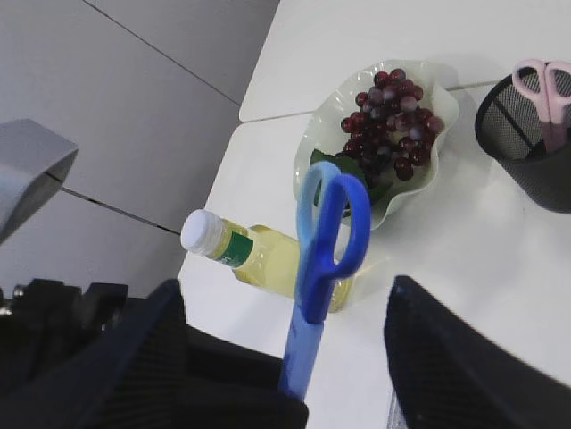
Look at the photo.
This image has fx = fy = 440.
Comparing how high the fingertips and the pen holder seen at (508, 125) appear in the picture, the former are lower.
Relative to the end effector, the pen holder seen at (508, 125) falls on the right.
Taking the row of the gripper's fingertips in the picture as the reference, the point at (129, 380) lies below it.
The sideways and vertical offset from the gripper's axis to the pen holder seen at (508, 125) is 201 mm to the right and 28 mm down.
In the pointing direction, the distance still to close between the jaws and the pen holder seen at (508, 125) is 269 mm.
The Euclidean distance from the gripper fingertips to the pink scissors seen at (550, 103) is 305 mm.
